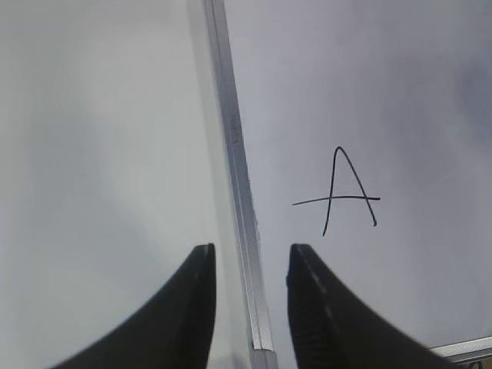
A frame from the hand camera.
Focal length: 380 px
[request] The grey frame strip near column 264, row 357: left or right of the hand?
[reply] Horizontally, the grey frame strip near column 264, row 357 is offset from the gripper to the right.
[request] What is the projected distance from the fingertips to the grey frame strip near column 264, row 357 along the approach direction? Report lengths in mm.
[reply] Depth-wise, along the approach, the grey frame strip near column 264, row 357 lies in front of the fingers by 178 millimetres.
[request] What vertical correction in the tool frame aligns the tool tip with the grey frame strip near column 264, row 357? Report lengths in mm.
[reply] Relative to where the jaws point in the wrist view, the grey frame strip near column 264, row 357 is 227 millimetres down.
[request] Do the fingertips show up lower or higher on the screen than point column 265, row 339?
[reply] In the frame, the fingertips appear higher than point column 265, row 339.
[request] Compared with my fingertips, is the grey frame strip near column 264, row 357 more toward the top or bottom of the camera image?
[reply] The grey frame strip near column 264, row 357 is nearer the bottom of the camera image than the fingertips.
